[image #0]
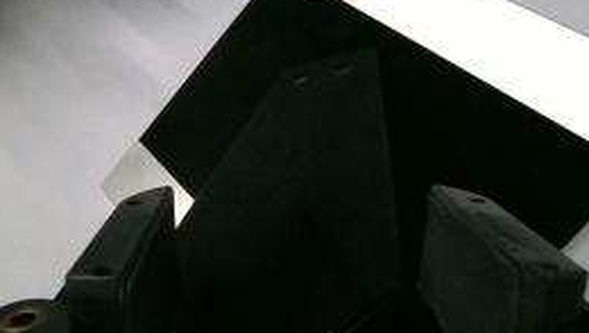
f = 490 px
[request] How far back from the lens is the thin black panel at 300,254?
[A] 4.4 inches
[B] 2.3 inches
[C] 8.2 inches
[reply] A
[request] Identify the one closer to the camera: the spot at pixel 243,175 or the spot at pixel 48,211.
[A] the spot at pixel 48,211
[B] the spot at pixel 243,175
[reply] B
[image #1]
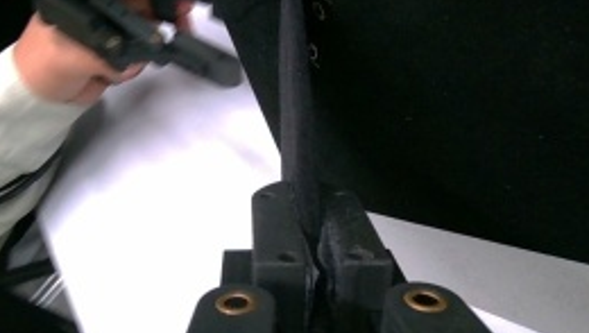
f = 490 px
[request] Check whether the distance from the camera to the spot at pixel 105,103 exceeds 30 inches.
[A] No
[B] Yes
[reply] A
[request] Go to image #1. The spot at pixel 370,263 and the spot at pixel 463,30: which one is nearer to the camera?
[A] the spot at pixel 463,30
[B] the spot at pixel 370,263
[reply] B
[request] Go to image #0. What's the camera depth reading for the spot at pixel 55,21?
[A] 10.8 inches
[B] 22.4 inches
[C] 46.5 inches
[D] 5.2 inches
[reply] A
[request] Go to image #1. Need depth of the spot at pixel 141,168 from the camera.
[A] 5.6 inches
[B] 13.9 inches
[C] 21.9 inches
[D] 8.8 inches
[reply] B
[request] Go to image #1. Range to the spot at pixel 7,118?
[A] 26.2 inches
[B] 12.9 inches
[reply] B
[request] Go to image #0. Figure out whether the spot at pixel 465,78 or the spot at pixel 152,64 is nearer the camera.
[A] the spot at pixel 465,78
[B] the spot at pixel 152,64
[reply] A
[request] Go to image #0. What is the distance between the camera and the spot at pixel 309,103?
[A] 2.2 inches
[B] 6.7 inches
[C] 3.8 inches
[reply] B
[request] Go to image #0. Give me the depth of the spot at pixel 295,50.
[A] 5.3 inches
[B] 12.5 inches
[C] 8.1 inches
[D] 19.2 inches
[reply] C
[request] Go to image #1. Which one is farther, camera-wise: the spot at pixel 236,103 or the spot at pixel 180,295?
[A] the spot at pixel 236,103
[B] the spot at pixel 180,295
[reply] A
